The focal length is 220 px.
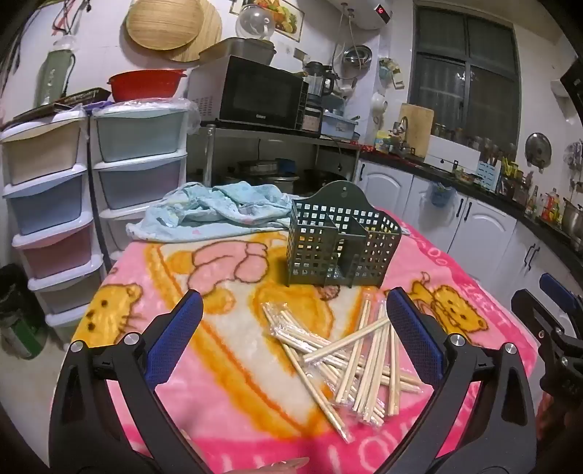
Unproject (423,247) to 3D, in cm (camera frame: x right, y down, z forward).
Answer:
(37.2, 4.3, 55.4)

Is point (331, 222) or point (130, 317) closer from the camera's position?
point (130, 317)

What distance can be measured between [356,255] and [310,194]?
106.1 centimetres

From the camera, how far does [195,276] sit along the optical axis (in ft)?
1.092

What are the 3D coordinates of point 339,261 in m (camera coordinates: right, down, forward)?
(0.081, 0.050, 0.371)

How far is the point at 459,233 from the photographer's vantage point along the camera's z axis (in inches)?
46.68

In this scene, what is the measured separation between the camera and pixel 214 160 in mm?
1103

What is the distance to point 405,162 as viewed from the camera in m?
1.342

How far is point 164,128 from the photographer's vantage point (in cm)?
57.7

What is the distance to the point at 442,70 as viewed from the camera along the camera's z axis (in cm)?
138.8

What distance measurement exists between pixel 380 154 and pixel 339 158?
1.089ft

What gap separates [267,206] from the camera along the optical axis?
0.535 m

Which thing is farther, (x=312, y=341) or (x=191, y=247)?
(x=191, y=247)

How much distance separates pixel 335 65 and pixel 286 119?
1137 mm

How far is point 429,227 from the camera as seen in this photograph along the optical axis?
132.6cm

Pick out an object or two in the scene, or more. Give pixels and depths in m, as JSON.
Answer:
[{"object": "black microwave", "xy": [255, 95], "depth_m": 0.739}, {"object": "fuzzy pink cartoon-print blanket", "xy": [226, 394], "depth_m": 0.175}, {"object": "crumpled pale blue cloth", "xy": [215, 210], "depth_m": 0.496}, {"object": "dark green plastic utensil caddy", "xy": [341, 241], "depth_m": 0.344}]

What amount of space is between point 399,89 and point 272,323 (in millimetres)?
2239

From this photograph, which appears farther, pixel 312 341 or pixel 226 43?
pixel 226 43
